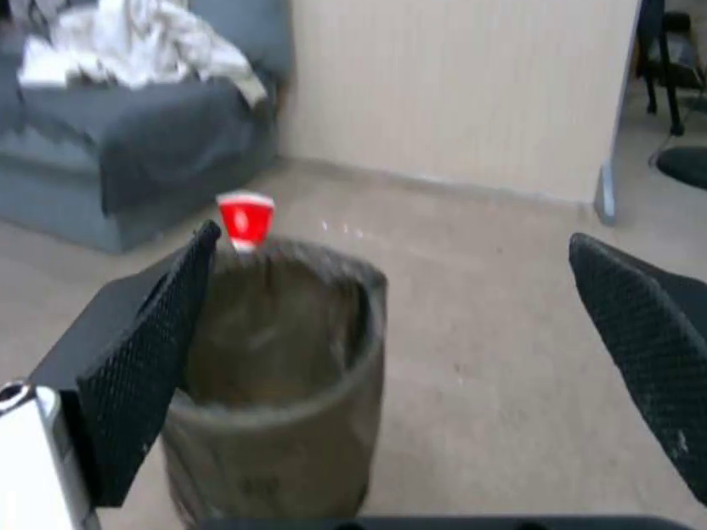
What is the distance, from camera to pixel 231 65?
1.312 metres

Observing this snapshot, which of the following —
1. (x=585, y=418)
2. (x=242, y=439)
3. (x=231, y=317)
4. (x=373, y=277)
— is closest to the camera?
(x=242, y=439)

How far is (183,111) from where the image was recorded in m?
1.125

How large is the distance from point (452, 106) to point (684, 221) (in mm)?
774

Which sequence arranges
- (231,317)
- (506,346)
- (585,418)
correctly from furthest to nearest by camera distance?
(506,346)
(585,418)
(231,317)

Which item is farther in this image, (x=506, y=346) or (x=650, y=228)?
(x=650, y=228)

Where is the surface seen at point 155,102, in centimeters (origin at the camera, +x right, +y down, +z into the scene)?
(-51.5, -31.8, 108.2)

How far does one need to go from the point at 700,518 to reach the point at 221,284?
0.670 m

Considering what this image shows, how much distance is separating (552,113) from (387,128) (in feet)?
1.793

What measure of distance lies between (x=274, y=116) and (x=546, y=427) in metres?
1.226

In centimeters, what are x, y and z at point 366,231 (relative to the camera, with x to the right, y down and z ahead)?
(4.1, -7.3, 119.3)

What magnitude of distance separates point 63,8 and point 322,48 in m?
1.008

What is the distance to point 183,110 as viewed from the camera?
44.31 inches

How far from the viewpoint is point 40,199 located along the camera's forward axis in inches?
42.94

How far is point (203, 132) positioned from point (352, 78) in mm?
551

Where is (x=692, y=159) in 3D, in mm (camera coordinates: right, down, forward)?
(1342, -313, 1573)

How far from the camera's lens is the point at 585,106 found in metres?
1.258

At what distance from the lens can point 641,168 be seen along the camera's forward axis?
1.620 metres

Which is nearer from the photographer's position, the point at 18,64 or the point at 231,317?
the point at 231,317

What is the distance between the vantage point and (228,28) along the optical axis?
137.8 centimetres

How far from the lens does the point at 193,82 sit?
1.255 metres

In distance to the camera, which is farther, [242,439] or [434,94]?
[434,94]

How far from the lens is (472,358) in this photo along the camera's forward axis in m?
0.782
